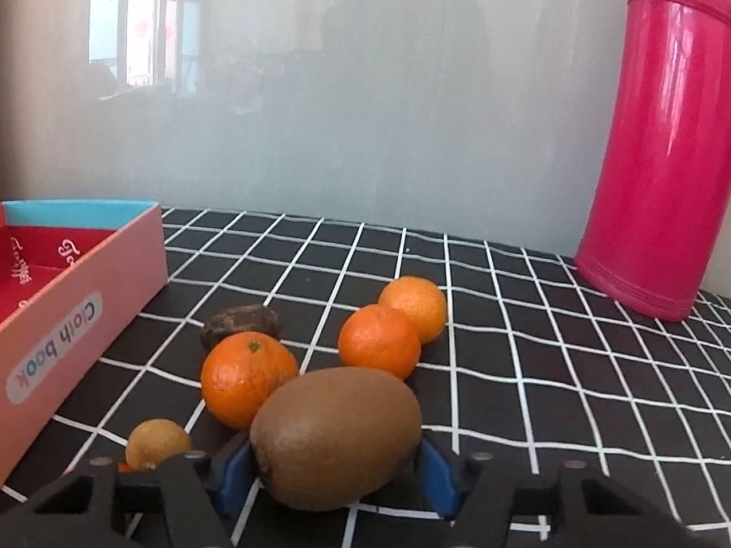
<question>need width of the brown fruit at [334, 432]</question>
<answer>Around 5.5 centimeters across.</answer>
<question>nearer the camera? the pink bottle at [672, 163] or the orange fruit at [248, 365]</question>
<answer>It's the orange fruit.</answer>
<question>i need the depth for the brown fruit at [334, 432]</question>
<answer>I'd estimate 12.7 centimeters.</answer>
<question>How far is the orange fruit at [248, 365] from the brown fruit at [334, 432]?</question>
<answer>Close to 5.4 centimeters.</answer>
